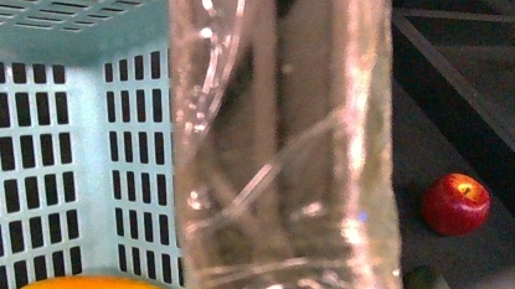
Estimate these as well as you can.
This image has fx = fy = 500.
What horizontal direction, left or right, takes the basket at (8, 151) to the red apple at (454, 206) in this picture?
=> Right
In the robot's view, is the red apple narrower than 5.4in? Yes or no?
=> Yes
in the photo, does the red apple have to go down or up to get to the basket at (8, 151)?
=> Up
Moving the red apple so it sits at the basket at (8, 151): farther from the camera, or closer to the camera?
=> Closer
